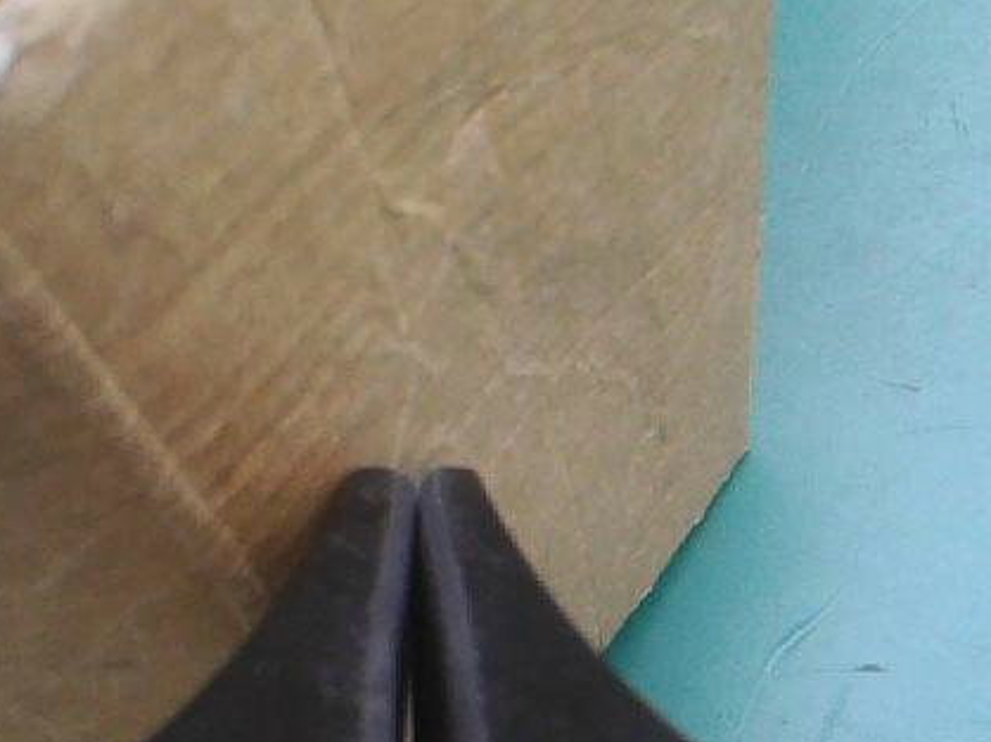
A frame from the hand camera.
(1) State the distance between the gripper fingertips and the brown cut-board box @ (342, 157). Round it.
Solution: 0.05 m
